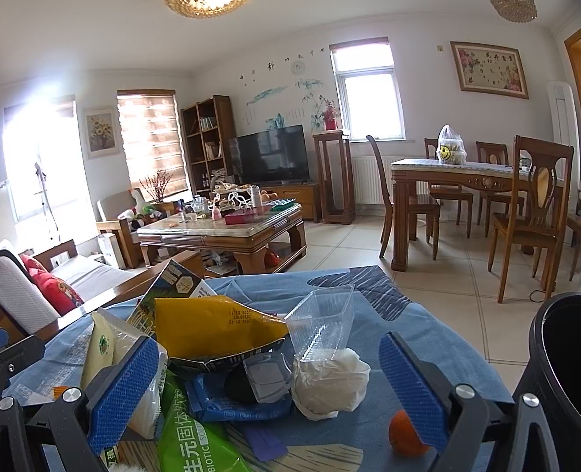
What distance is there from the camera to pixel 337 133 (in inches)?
112.67

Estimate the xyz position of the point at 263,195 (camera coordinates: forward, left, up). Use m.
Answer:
(2.224, 0.220, 0.335)

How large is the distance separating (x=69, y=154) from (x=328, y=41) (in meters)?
3.592

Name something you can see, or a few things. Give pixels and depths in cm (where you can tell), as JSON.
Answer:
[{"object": "crumpled white tissue", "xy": [329, 383], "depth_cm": 16.9}, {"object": "yellow bag", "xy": [212, 324], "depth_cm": 21.3}, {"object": "black trash bin", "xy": [574, 385]}, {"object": "green packet", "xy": [204, 456]}, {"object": "clear plastic tray", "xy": [321, 324]}, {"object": "small orange fruit", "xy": [405, 434]}]

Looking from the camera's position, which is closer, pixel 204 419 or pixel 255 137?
pixel 204 419

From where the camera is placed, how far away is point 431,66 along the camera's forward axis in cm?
241.6

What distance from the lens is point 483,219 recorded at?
247.6 cm

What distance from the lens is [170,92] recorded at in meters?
3.713

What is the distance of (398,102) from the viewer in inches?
111.01

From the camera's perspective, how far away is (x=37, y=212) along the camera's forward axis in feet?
6.947

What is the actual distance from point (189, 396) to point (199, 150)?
4411 millimetres

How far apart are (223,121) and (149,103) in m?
1.231

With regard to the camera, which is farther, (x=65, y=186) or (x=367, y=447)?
(x=65, y=186)

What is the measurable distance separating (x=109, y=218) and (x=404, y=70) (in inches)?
160.24

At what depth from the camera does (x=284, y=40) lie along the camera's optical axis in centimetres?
313.5

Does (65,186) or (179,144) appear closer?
(65,186)

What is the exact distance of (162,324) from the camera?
0.204 meters

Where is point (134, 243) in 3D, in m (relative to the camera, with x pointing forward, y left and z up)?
(2.592, 1.664, -0.052)
